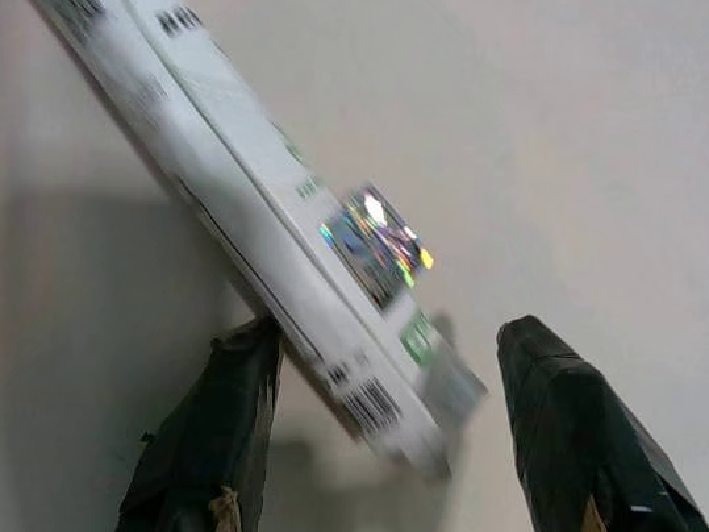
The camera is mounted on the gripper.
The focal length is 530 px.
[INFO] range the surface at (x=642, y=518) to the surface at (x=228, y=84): 4 inches
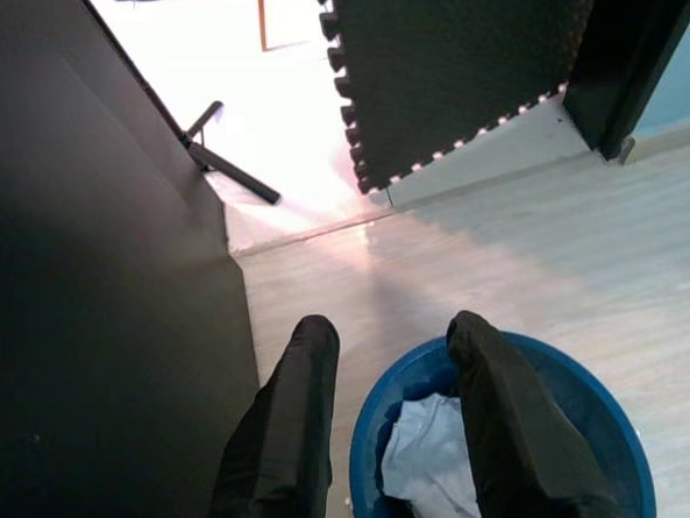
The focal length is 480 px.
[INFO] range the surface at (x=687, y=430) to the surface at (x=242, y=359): 26 inches
